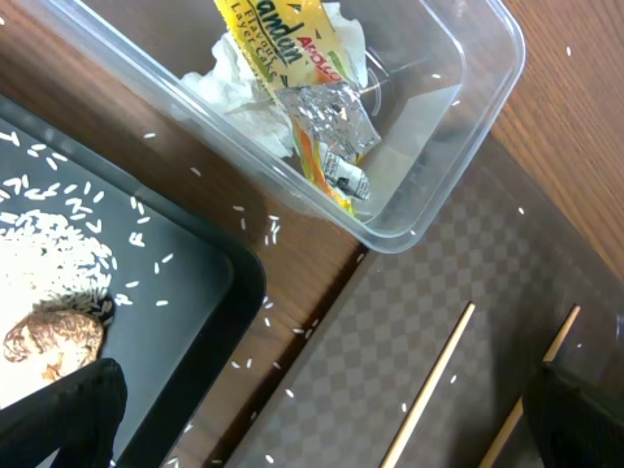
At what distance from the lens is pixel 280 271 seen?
0.881 ft

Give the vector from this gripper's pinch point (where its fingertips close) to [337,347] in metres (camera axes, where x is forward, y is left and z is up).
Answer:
(0.189, -0.014, -0.043)

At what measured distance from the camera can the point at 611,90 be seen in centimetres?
36.7

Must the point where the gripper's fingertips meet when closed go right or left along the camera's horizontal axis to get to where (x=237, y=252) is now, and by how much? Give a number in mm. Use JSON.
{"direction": "left", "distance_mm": 47}

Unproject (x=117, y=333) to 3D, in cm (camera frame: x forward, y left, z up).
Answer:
(23.5, 10.6, -5.5)

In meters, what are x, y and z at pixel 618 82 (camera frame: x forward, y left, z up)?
(0.370, -0.279, 0.138)

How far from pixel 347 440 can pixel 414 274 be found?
0.124 m

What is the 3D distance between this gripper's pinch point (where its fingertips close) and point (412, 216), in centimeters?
11.6

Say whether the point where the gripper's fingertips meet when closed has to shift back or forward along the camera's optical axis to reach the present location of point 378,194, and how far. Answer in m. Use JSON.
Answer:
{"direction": "forward", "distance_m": 0.124}

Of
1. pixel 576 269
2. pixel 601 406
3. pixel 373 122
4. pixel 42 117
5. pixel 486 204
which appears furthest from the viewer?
pixel 576 269

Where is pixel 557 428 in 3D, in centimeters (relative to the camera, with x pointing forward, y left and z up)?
(8.3, -5.0, -3.9)

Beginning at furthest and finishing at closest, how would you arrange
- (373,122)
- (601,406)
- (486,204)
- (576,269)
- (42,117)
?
(576,269), (486,204), (373,122), (42,117), (601,406)

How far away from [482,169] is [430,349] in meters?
0.141

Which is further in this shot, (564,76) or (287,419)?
(564,76)

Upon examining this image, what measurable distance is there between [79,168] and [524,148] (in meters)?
0.315

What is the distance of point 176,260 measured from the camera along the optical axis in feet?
0.798

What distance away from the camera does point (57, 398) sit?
0.074 metres

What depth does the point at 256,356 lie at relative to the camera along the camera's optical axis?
0.268 meters

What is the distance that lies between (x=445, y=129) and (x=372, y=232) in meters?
0.078

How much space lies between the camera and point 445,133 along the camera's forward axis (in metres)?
0.215

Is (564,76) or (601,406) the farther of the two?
(564,76)

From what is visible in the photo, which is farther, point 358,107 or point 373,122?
point 373,122

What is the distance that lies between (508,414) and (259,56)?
335 mm

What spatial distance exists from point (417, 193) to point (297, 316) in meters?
0.120

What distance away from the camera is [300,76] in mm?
225

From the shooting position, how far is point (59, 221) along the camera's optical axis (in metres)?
0.221

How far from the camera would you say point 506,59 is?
202mm
